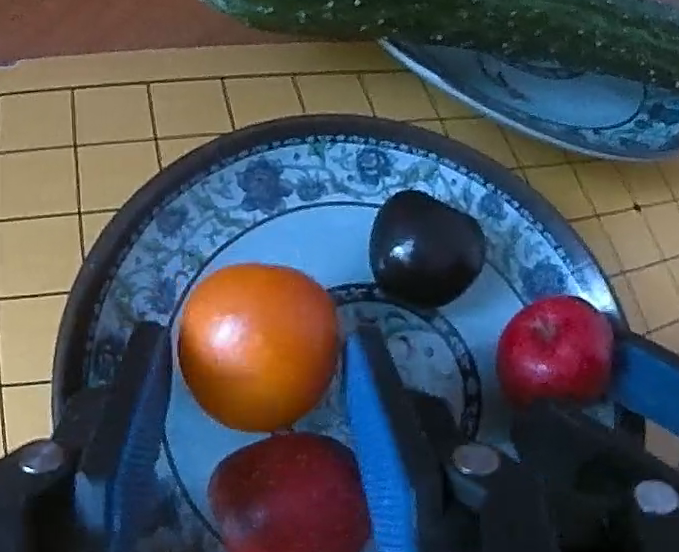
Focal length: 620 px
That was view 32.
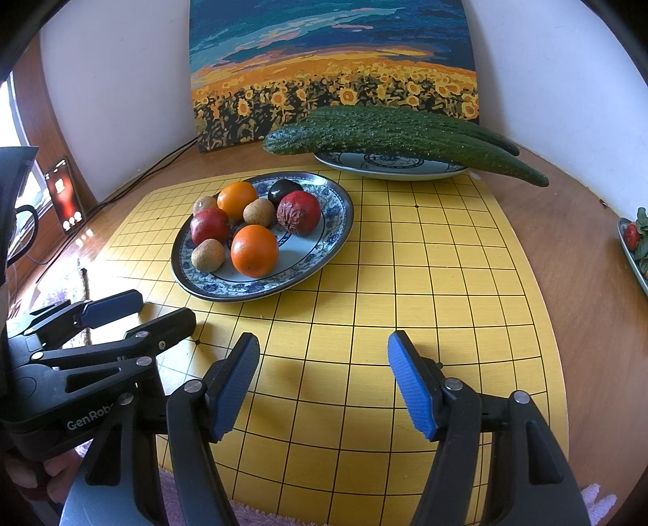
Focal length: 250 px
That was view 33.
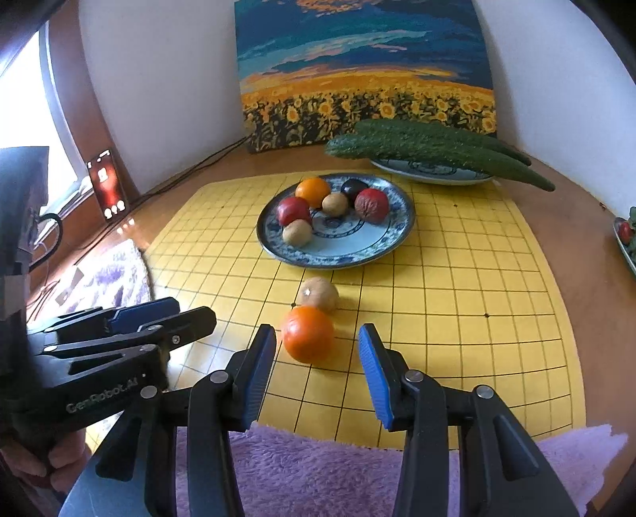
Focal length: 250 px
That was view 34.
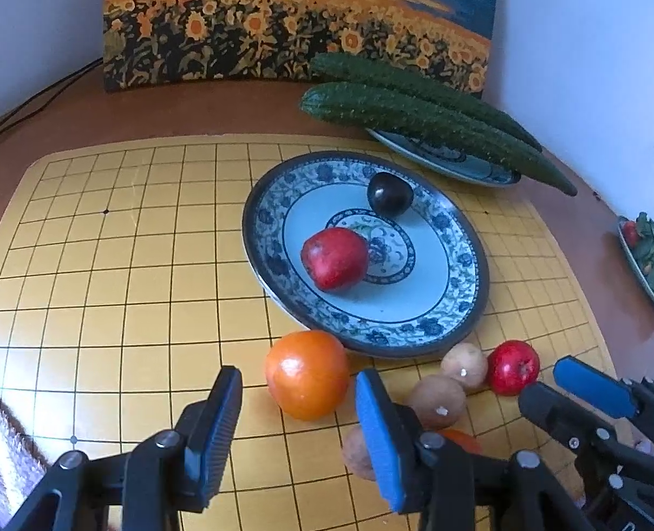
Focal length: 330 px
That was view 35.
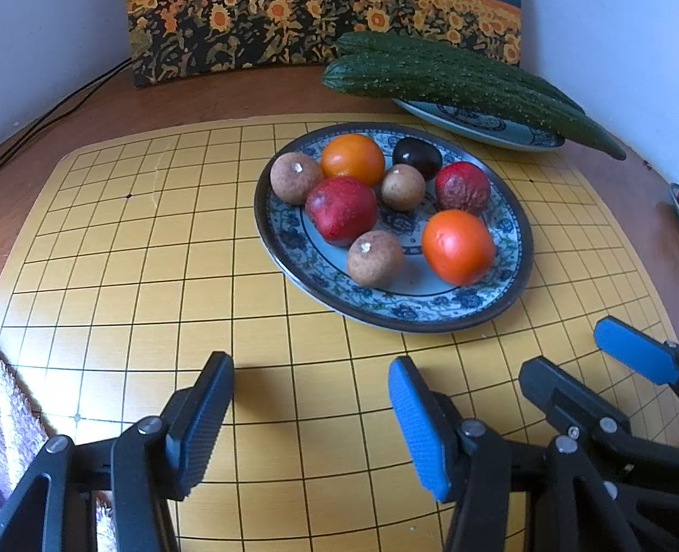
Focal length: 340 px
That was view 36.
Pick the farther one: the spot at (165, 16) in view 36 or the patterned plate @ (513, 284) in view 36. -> spot at (165, 16) in view 36
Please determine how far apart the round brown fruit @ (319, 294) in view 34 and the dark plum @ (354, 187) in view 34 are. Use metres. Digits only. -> 0.127
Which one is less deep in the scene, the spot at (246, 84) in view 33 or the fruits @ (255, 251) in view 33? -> fruits @ (255, 251) in view 33
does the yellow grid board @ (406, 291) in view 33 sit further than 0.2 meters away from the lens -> nope
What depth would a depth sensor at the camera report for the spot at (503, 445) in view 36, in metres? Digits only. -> 0.069
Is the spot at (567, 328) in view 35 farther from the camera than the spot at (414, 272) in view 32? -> yep
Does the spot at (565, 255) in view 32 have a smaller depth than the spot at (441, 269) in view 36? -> nope
